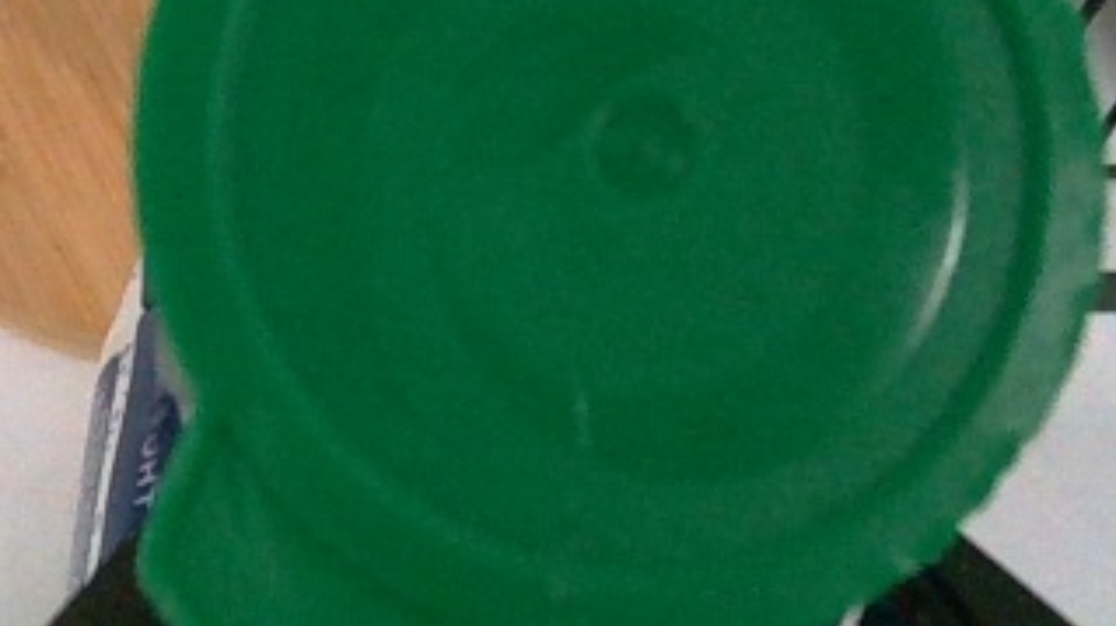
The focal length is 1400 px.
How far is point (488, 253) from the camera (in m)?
0.06
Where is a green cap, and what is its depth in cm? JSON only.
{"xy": [624, 145], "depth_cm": 5.6}
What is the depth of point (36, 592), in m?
0.24
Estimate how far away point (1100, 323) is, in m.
0.29
